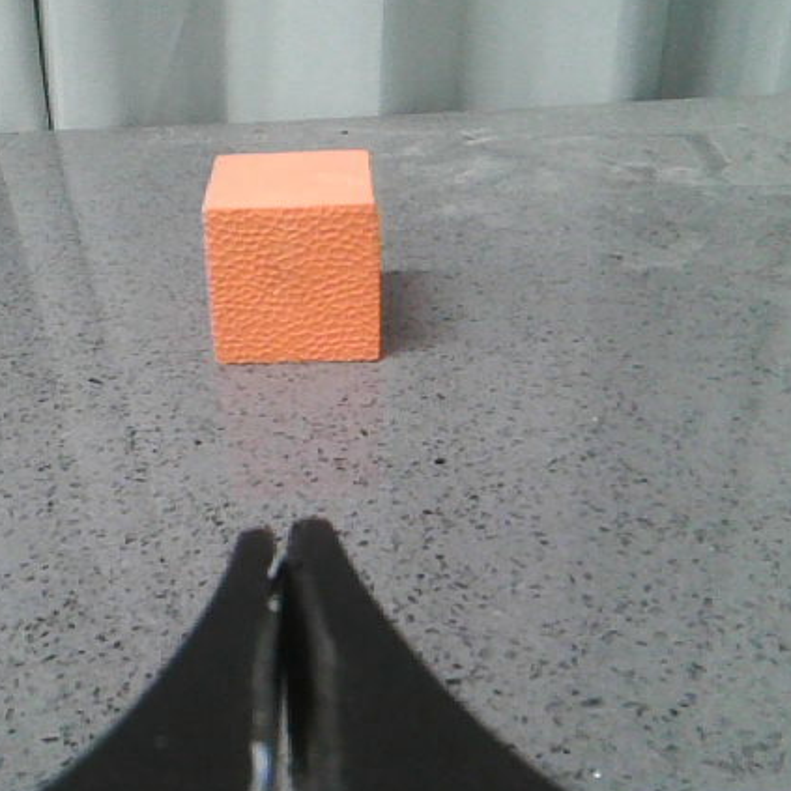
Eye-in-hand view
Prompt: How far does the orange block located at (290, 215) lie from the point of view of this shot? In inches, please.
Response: ~12.0 in

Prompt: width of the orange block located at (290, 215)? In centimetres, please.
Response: ~5.8 cm

